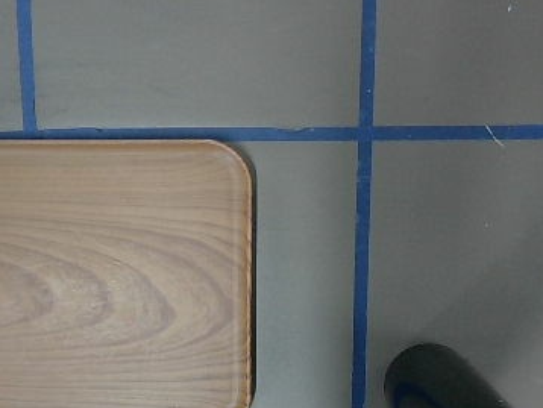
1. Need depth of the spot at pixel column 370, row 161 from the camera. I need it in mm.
516 mm.
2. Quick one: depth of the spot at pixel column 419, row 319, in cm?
52.5 cm.
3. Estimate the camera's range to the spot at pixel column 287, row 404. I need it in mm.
527 mm.
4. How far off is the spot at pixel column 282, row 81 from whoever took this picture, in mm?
511 mm.
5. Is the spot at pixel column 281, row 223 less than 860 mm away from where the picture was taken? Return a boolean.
True
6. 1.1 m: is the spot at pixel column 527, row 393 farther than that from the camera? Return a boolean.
False
